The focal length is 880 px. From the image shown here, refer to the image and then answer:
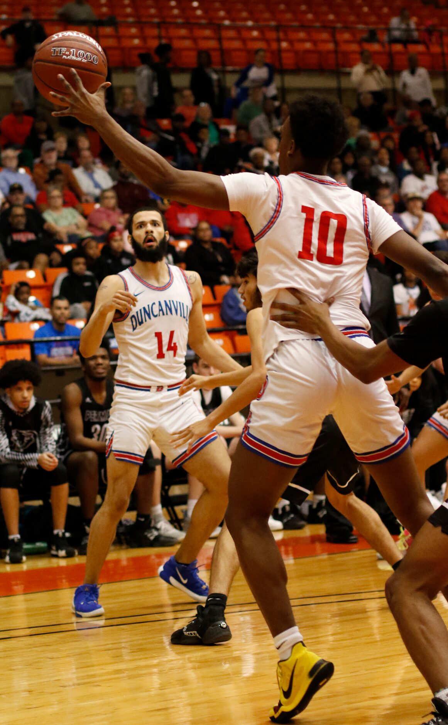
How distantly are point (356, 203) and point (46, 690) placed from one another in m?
2.41

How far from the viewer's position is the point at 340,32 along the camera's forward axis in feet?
64.9

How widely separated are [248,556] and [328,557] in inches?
145

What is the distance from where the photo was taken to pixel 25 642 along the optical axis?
4609 mm

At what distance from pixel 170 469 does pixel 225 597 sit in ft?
12.7

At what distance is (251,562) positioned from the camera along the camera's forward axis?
3213mm

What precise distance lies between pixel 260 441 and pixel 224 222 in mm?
10751

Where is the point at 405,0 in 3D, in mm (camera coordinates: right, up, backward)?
(4534, 9010, -21924)

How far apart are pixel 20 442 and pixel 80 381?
0.80 m

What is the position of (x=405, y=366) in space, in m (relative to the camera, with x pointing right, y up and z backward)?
(0.63, -0.01, -3.03)

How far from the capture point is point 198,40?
1777 cm

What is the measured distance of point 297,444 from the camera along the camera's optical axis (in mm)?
3197

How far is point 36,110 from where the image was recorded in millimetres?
14782

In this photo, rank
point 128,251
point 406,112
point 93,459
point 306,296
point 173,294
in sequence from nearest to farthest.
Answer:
point 306,296 < point 173,294 < point 93,459 < point 128,251 < point 406,112

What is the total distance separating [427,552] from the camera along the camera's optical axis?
2875 mm

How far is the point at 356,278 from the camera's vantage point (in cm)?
338

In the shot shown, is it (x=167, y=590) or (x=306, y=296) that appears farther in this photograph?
(x=167, y=590)

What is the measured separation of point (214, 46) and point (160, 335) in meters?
13.9

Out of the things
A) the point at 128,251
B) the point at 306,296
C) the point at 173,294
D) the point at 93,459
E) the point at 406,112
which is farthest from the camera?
the point at 406,112

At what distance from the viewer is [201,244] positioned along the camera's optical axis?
1197 centimetres

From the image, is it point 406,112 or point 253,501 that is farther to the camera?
point 406,112

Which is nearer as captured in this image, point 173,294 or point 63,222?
point 173,294

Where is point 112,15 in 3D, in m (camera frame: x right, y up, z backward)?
(-2.18, 6.77, -17.14)
